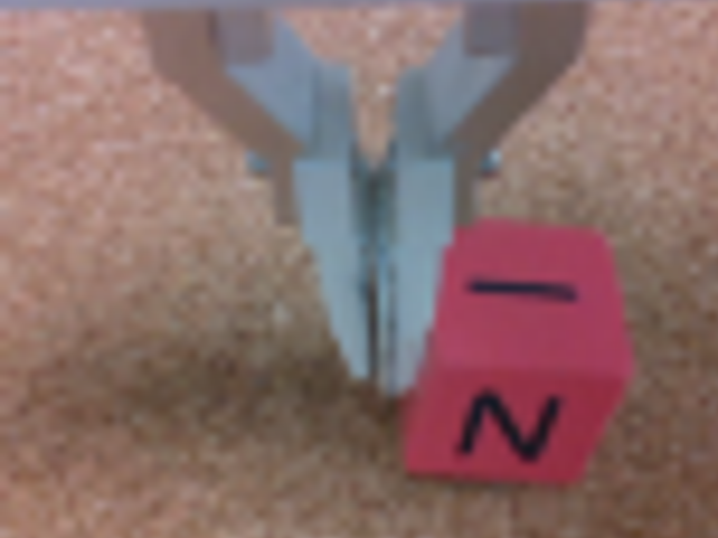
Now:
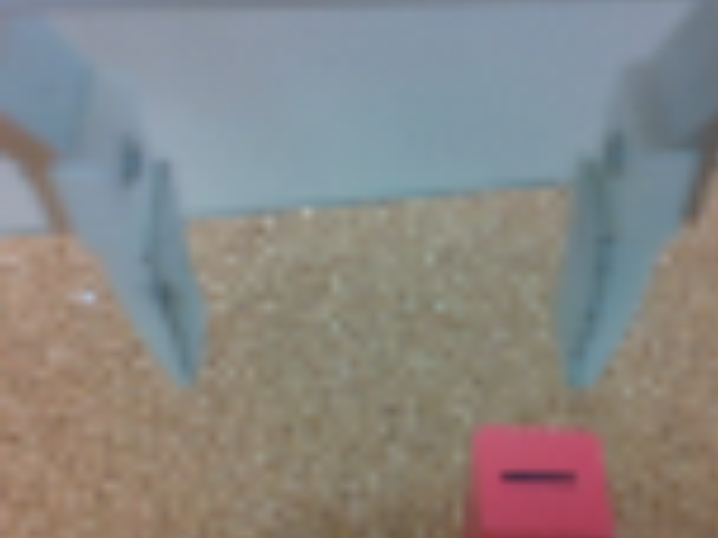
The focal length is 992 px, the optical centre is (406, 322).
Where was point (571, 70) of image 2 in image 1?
out of view
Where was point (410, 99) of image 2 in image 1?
out of view
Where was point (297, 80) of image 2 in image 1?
out of view
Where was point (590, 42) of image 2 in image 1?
out of view
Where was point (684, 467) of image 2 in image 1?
out of view
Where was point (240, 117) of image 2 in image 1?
out of view
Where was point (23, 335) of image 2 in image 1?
out of view
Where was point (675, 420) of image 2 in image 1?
[708, 226]
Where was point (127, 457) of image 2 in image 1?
out of view
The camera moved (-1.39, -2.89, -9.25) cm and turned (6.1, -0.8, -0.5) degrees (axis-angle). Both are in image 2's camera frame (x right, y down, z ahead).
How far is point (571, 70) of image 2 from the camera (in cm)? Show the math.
In image 1: out of view, so can't triangulate
Depth by eye ~ 42.3 cm
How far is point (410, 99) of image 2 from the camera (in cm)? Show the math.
In image 1: out of view, so can't triangulate
Depth by eye ~ 41.3 cm
